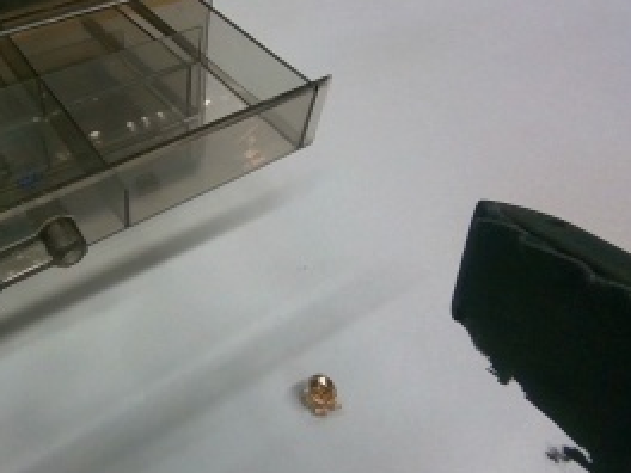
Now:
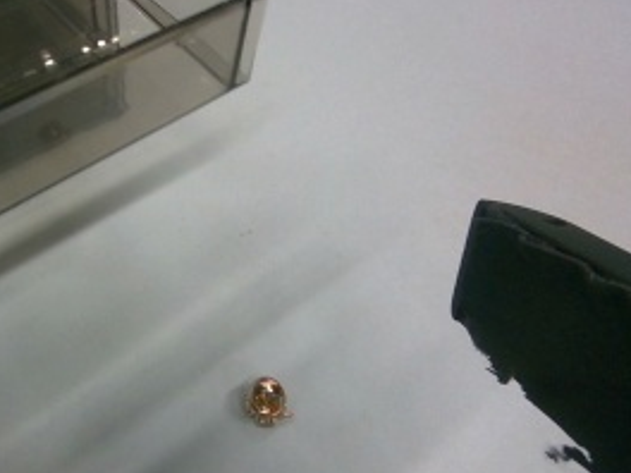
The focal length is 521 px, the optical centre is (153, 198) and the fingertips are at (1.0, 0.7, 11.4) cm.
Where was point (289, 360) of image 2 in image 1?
[338, 365]
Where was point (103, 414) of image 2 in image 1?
[188, 398]
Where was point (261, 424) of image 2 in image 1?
[316, 413]
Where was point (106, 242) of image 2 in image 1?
[187, 270]
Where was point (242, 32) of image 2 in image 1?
[310, 109]
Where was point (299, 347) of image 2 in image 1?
[347, 356]
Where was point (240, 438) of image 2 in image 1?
[299, 423]
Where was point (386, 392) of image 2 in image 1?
[418, 396]
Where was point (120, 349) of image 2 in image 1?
[201, 350]
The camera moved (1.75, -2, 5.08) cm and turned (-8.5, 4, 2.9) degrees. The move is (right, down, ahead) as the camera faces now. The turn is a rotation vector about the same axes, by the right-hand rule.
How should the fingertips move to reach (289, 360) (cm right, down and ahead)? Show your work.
Match in image 1: (338, 365)
Lens distortion: small
Without the rotation = (338, 365) rotated by (8.5, -4, -2.9) degrees = (298, 272)
Shift in y = 272 - 360 = -88 px
Pixels from centre = 272 - 198 = 74 px
Depth = (focal length * move down - pixels from centre * move ahead) / shift = (521 * (-2) - 74 * 5.08) / (-88) = (-1042 - 375.92) / (-88) = -1417.92 / (-88) = 16.1 cm
Right of the camera = (x - centre x) * depth / focal length = (289 - 153) * 16.1 / 521 = 4.2 cm
Down from the camera = (y - centre y) * depth / focal length = (360 - 198) * 16.1 / 521 = 5.0 cm
From the fingertips = (right, down, depth) - fingertips = (4.2, 5.0, 16.1) - (1.0, 0.7, 11.4) = (3.2, 4.3, 4.7) cm
Is that point where the fingertips would close? no
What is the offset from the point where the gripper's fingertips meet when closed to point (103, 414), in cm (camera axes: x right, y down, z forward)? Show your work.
Match in image 1: (188, 398)
Lens distortion: small
Without the rotation = (188, 398) rotated by (8.5, -4, -2.9) degrees = (158, 312)
Shift in y = 312 - 414 = -102 px
Pixels from centre = 312 - 198 = 114 px
Depth = (focal length * move down - pixels from centre * move ahead) / shift = (521 * (-2) - 114 * 5.08) / (-102) = (-1042 - 579.12) / (-102) = -1621.12 / (-102) = 15.9 cm
Right of the camera = (x - centre x) * depth / focal length = (103 - 153) * 15.9 / 521 = -1.5 cm
Down from the camera = (y - centre y) * depth / focal length = (414 - 198) * 15.9 / 521 = 6.6 cm
From the fingertips = (right, down, depth) - fingertips = (-1.5, 6.6, 15.9) - (1.0, 0.7, 11.4) = (-2.5, 5.9, 4.5) cm
Is that point where the fingertips would close? no
